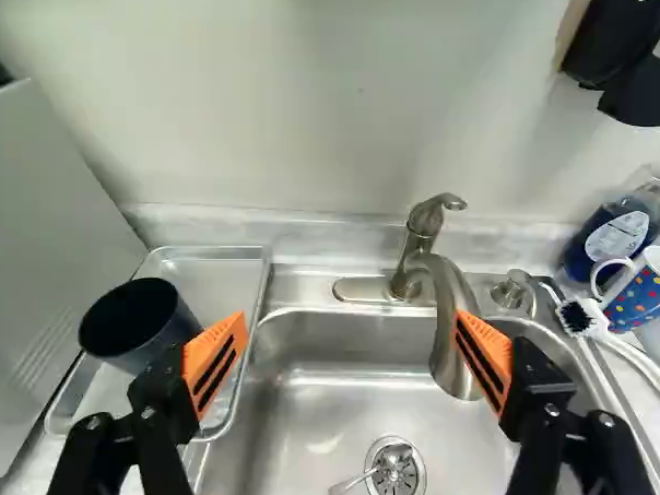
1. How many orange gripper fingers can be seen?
There are two orange gripper fingers.
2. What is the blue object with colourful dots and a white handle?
A mug
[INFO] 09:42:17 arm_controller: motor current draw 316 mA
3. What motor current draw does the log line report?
The log line reports a motor current draw of 316 mA.
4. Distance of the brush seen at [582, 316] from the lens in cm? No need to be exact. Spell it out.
Thirty-nine centimetres
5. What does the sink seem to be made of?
Stainless steel
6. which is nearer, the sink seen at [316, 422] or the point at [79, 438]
The point at [79, 438]
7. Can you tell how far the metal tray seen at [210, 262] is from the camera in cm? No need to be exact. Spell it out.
Fifty-four centimetres
